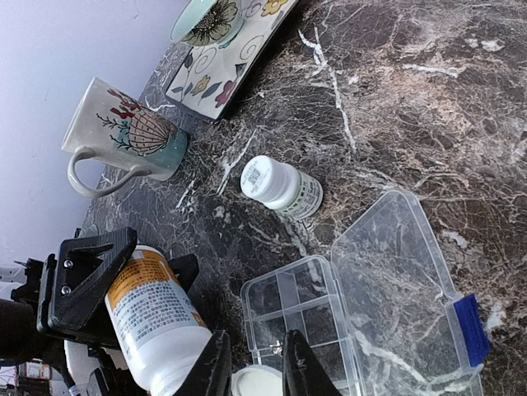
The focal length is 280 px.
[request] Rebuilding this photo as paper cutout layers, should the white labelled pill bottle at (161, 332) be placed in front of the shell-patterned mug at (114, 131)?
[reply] Yes
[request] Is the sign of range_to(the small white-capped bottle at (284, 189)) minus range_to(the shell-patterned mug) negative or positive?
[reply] Negative
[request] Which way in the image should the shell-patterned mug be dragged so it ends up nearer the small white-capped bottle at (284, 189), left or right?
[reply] Right
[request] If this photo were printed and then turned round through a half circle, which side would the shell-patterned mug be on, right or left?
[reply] Right
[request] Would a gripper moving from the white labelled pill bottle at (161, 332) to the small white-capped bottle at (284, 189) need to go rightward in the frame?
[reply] Yes
